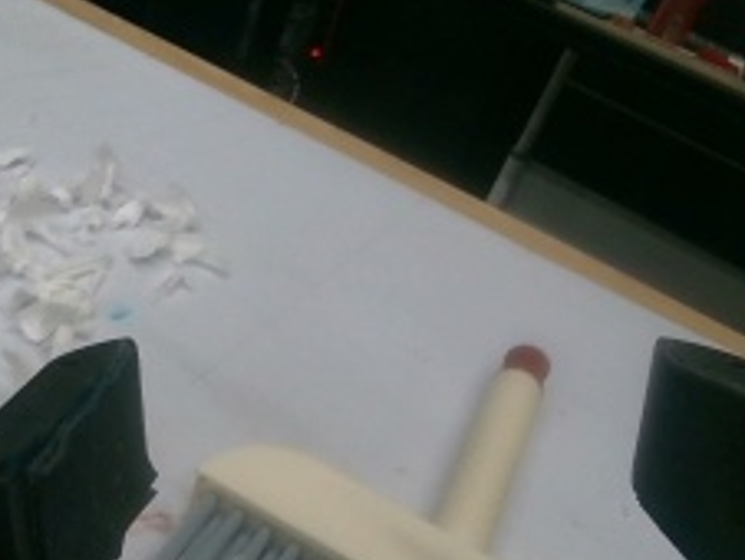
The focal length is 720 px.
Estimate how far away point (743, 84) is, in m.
1.106
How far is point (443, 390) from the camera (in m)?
0.326
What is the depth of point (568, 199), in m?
1.740
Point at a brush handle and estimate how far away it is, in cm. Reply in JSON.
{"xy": [492, 449], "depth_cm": 28.4}
